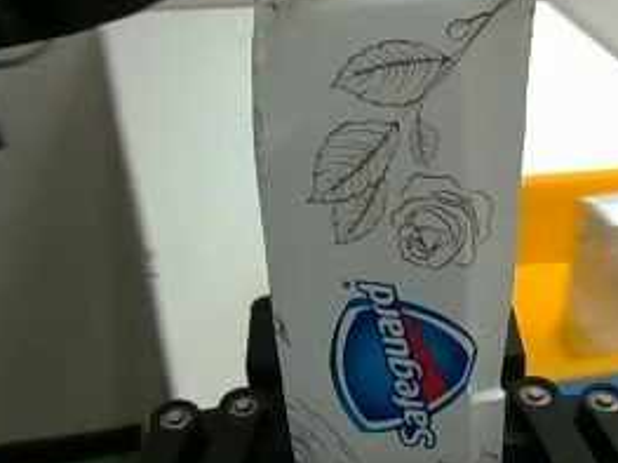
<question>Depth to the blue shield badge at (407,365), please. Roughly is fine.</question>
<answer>Maybe 13 centimetres.</answer>
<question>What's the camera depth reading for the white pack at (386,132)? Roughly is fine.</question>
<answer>11 centimetres or so.</answer>
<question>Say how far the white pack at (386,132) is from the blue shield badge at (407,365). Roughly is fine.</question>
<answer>4 centimetres</answer>
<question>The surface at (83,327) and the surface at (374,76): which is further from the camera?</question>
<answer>My answer is the surface at (83,327).</answer>
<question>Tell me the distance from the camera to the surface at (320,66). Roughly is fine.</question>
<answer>Roughly 11 centimetres.</answer>
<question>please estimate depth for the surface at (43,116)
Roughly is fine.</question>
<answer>It's 103 centimetres away.</answer>
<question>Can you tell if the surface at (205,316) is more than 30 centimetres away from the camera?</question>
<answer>yep</answer>
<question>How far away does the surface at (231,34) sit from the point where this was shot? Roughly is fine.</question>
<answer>Maybe 95 centimetres.</answer>
